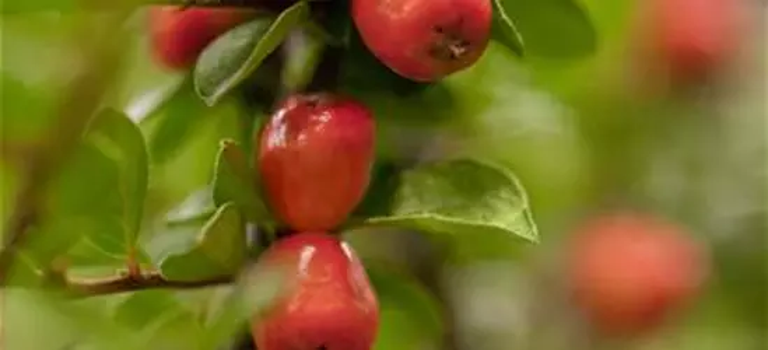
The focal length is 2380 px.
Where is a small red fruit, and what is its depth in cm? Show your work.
Pixel: (633, 272)
Opposite edges: (571, 280), (704, 263)
Size in the image = √((704 - 571)² + (280 - 263)²) = 134 px
Actual size ≈ 1.1 cm
Depth = focal length × actual size / size in the image = 2380 × 1.1 / 134 = 19.5 cm
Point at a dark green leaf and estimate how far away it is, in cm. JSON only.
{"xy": [460, 200], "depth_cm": 13.6}
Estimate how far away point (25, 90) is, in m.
0.123
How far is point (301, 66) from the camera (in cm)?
13.8
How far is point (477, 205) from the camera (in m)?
0.135
